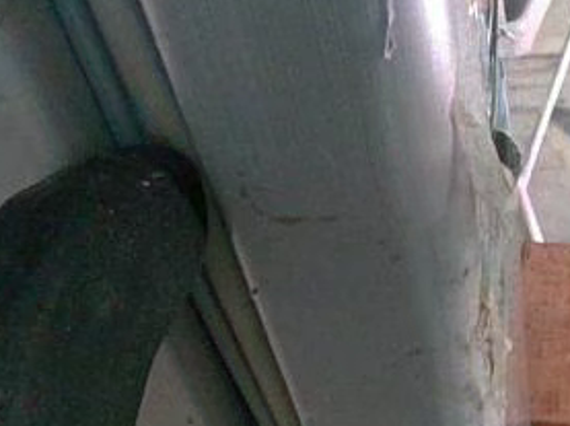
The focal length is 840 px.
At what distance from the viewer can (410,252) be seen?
10.0 cm

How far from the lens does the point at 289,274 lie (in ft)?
0.345

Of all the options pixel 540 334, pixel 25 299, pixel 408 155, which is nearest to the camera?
pixel 25 299

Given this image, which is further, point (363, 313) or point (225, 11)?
point (363, 313)

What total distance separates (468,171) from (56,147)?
0.047 m

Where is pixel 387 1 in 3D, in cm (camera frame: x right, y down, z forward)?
(1.0, -2.0, 7.8)

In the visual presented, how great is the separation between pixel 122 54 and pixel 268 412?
0.213ft

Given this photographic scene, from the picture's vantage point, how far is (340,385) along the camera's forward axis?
0.120m

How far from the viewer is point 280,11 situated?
0.078m

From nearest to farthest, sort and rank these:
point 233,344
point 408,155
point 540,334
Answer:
point 408,155, point 233,344, point 540,334

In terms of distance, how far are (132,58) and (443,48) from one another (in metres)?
0.032

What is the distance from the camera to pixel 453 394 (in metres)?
0.120

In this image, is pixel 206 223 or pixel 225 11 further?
pixel 206 223

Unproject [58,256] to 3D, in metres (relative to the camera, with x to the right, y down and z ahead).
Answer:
(-0.019, 0.003, 0.074)

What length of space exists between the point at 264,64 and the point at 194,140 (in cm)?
1.4

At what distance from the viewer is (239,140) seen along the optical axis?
0.091 metres

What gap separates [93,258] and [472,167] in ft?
0.159

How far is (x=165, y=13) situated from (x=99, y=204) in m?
0.019

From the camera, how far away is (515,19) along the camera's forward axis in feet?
2.660

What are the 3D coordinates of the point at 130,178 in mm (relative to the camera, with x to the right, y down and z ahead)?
(-15, -4, 86)

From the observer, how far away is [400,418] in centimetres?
12.4

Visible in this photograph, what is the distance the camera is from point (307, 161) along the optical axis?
0.091 metres

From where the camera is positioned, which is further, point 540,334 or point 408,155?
point 540,334
